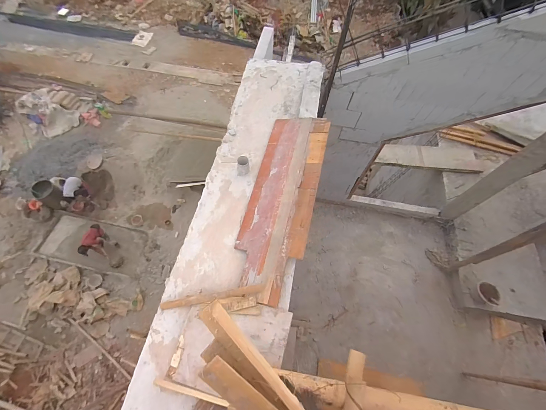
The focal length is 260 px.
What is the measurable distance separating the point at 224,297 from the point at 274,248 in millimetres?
337

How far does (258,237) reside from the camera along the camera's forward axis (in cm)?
142.1

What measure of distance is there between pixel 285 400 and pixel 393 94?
222.9cm

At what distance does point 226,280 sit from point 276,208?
0.462 meters

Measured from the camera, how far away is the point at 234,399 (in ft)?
1.003

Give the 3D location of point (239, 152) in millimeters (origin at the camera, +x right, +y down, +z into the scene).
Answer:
(-220, -340, 1715)

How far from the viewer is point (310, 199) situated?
56.93 inches

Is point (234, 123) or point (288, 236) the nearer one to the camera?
point (288, 236)

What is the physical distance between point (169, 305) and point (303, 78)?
5.784ft

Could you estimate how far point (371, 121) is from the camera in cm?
228.4

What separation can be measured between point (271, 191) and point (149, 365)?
1.033m

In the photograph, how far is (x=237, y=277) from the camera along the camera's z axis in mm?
1341

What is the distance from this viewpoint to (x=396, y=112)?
216.0cm

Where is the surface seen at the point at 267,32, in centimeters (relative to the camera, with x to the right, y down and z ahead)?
(-5.1, -151.7, 231.5)

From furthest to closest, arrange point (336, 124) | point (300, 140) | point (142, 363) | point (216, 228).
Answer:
point (336, 124)
point (300, 140)
point (216, 228)
point (142, 363)

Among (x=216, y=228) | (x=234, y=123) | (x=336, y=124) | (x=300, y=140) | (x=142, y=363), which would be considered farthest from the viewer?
(x=336, y=124)

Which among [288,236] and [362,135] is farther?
[362,135]

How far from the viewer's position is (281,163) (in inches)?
63.56

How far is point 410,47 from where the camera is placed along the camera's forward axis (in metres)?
1.751

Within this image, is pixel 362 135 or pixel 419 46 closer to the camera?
pixel 419 46

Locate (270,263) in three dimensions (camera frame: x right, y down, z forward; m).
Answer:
(-0.014, 0.294, 1.323)

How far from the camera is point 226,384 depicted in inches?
11.91

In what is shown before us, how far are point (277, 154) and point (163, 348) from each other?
1.204 meters
